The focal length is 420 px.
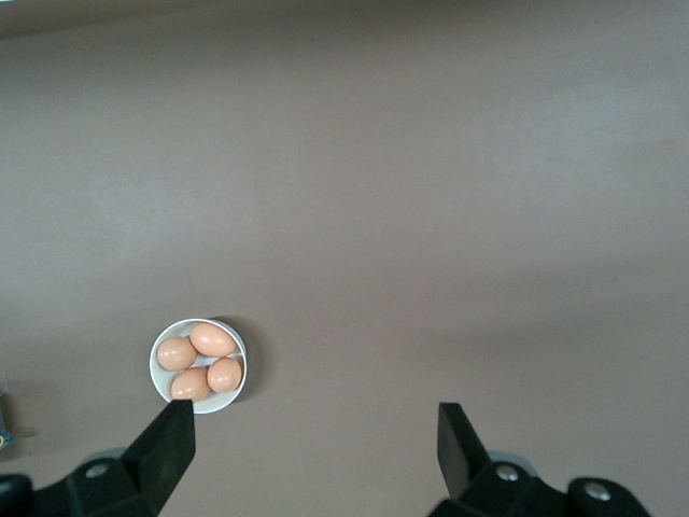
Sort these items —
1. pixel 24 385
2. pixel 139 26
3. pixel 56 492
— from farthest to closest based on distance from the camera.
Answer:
pixel 24 385 > pixel 139 26 > pixel 56 492

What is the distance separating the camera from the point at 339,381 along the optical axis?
55.3 cm

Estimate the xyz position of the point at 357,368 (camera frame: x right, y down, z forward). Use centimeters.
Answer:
(1.4, 14.4, 55.1)

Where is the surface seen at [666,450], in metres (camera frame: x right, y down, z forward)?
(0.430, 0.256, 0.556)

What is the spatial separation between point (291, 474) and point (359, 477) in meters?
0.092

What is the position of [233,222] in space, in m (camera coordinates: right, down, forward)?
(-0.147, -0.049, 0.537)

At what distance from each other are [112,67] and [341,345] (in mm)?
460

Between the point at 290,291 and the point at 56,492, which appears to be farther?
the point at 290,291

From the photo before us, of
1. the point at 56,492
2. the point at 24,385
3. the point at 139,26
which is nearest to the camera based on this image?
the point at 56,492

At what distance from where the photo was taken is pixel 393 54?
0.518 metres

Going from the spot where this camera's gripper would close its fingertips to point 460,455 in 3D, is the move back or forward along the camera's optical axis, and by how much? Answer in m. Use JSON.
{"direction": "back", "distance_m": 0.045}

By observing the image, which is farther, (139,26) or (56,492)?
(139,26)

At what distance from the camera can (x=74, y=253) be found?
0.542 meters

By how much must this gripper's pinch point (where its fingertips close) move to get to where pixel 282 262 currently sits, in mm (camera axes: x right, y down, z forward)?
(-73, -57, 377)

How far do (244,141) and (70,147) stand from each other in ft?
0.741

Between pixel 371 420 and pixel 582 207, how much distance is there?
1.285ft

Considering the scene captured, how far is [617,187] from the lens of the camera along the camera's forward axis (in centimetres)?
52.9

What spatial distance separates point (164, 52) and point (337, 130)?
0.239m

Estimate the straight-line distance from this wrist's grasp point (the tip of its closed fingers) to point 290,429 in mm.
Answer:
434

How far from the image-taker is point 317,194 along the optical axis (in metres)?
0.533

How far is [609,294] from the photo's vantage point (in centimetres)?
54.0

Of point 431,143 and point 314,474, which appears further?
point 314,474

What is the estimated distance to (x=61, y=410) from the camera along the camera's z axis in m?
0.559

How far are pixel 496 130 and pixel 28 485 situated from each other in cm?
54.4

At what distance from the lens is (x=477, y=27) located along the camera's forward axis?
51.5 centimetres

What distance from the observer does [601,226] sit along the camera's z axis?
0.534m

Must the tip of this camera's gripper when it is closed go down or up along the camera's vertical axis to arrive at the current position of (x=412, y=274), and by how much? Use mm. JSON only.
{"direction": "up", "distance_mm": 42}
